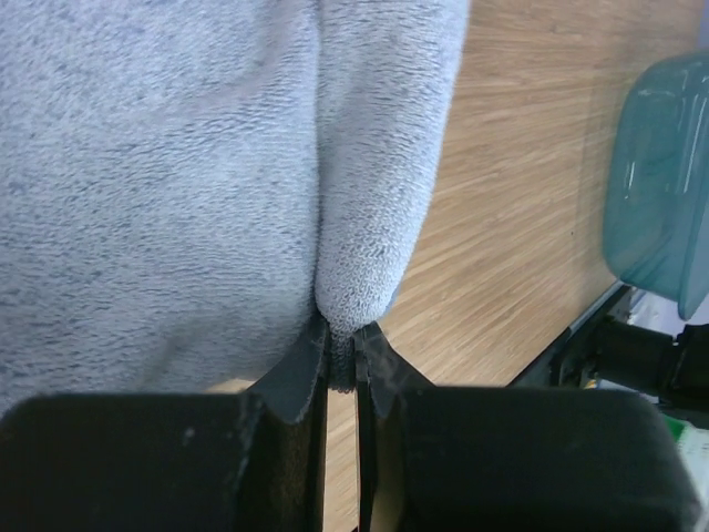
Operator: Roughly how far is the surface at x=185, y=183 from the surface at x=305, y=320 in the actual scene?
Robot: about 5.4 cm
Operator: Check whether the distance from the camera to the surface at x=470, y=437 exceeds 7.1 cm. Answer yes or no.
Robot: no
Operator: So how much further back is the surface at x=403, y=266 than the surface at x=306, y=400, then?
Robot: about 6.4 cm
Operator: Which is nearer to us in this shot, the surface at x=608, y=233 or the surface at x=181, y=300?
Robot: the surface at x=181, y=300
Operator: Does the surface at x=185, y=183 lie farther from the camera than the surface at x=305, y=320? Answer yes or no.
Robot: no
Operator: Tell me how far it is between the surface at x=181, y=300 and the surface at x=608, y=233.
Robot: about 41.7 cm
